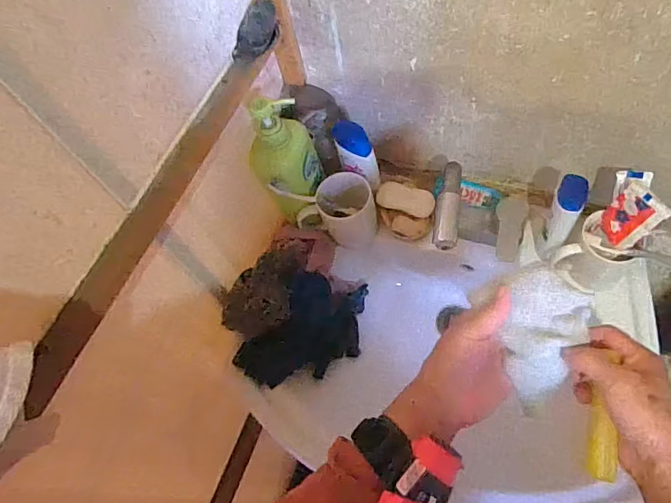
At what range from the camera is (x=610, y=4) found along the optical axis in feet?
1.37

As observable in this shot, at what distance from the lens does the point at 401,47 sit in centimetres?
57.8

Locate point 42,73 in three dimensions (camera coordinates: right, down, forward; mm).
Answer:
(-216, -136, 379)

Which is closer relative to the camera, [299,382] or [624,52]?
[624,52]

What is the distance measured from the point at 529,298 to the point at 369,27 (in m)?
0.38

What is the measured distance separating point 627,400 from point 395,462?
0.617 feet

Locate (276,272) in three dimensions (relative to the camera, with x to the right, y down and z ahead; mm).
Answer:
(-79, 26, 708)

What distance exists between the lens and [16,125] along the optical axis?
14.87 inches

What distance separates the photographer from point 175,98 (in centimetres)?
50.2

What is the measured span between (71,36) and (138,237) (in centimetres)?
18.4

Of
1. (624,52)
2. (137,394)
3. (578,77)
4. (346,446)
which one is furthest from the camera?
(137,394)

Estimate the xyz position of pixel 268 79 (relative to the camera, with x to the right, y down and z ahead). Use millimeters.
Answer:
(-90, -243, 661)

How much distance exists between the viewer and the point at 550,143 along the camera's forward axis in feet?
2.01

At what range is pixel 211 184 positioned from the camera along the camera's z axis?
0.59 m

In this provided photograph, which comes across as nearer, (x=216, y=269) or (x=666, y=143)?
(x=666, y=143)

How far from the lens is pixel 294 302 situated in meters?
0.72

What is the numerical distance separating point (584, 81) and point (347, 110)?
0.35m

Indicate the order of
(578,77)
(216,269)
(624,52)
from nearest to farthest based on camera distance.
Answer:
(624,52) < (578,77) < (216,269)

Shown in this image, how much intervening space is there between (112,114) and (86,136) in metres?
0.03

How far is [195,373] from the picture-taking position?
716mm

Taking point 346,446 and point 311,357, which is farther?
point 311,357

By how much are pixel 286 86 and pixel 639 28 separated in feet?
1.52

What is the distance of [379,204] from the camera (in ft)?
2.39
